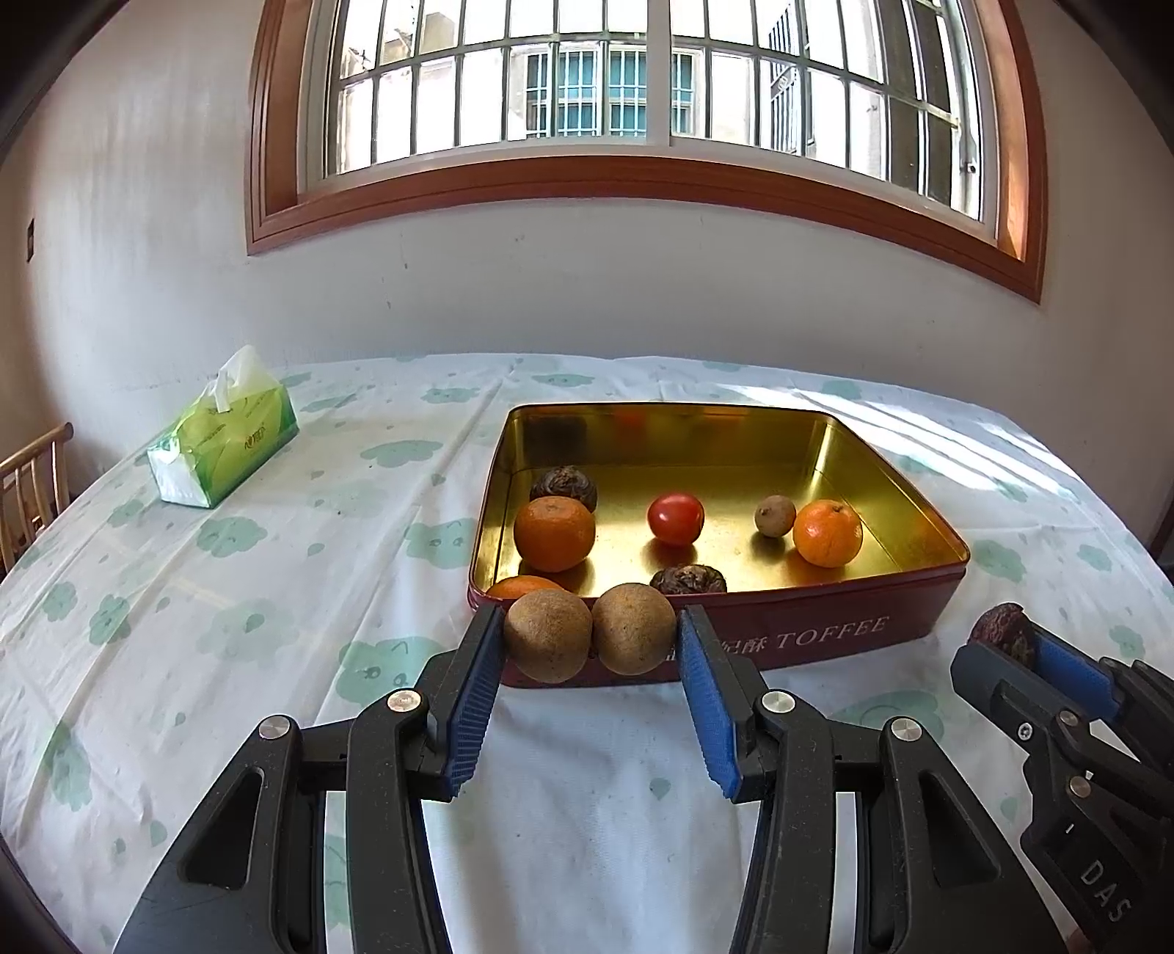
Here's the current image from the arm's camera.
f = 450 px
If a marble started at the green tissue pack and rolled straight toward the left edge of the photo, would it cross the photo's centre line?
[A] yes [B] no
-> B
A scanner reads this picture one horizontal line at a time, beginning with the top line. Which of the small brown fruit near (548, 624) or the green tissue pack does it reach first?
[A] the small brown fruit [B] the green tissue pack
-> B
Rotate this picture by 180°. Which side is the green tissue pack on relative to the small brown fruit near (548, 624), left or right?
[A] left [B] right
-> B
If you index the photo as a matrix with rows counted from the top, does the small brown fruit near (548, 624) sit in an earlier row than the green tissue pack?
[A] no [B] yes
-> A
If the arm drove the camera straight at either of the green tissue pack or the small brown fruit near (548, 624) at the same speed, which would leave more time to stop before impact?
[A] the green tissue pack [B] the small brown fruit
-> A
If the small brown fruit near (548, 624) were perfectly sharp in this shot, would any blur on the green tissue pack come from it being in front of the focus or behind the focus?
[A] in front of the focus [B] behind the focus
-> B
